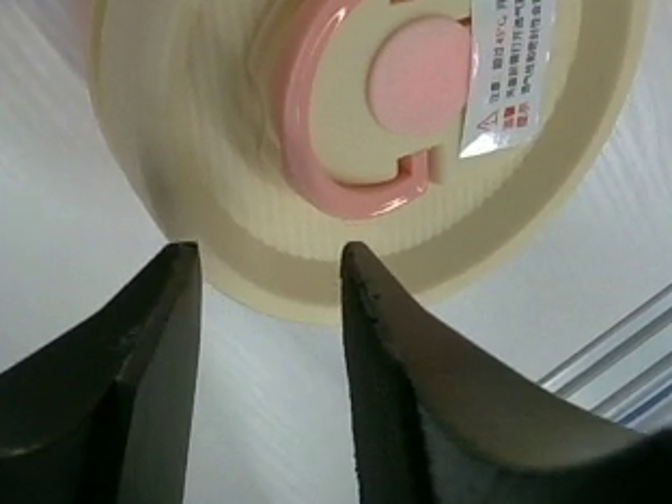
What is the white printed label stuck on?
The label is on the top of a round cream-coloured object, next to a pink round button-like part.
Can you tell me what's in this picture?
A dark two-fingered gripper reaches toward a round cream-coloured lid with a pink handle and a printed label, on a pale surface.
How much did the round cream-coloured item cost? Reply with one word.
Unknown
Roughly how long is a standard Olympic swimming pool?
50 metres
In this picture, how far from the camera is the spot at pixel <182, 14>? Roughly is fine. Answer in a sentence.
In this image, the depth of the spot at pixel <182, 14> is roughly 13 cm.
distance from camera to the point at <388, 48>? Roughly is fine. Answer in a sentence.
The depth at the point at <388, 48> is 15 cm.
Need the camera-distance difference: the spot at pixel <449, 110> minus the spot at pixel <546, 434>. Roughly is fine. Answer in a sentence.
Subtracting the depth of the spot at pixel <546, 434> from that of the spot at pixel <449, 110> gives 10 cm.
